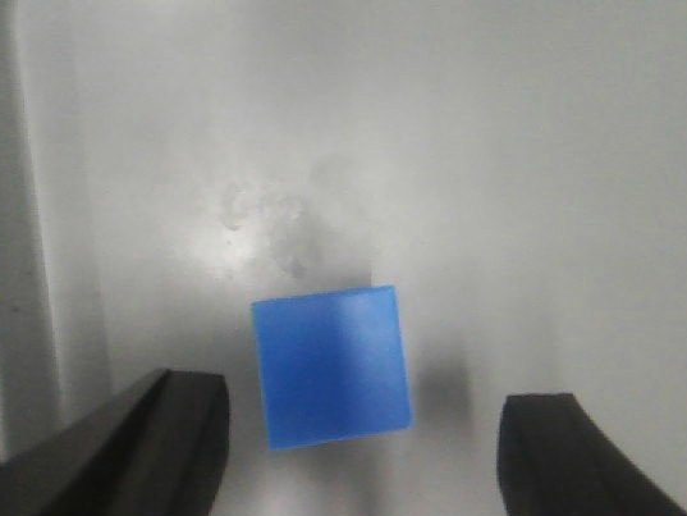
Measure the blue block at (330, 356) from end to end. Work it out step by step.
True size ≈ 3.5 cm
Edges: (322, 294), (341, 438)
Size in pixels = √((341 − 322)² + (438 − 294)²) = 145 px
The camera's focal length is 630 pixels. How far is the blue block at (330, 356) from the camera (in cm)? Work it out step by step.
Distance from the camera = focal length × true size ÷ size in pixels = 630 × 3.5 ÷ 145 = 15.2 cm
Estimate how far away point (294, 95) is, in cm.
18.8
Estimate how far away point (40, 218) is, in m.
0.175
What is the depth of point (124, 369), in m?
0.177
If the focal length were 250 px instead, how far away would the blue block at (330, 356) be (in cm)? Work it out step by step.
Distance from the camera = focal length × true size ÷ size in pixels = 250 × 3.5 ÷ 145 = 6.0 cm
